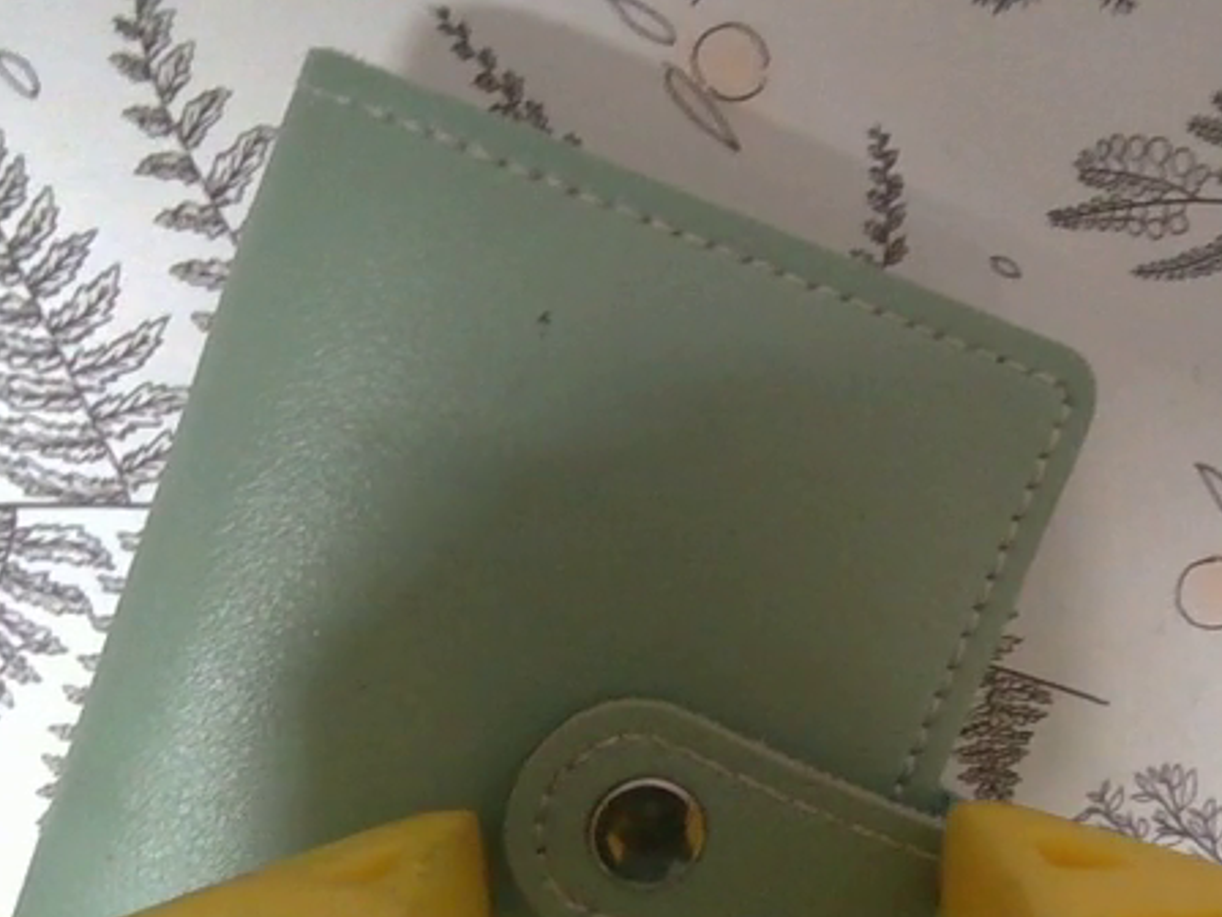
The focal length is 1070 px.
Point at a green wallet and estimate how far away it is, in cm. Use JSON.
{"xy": [595, 517], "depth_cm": 9.1}
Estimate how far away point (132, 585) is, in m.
0.091
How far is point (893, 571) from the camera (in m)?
0.093
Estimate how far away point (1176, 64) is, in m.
0.104
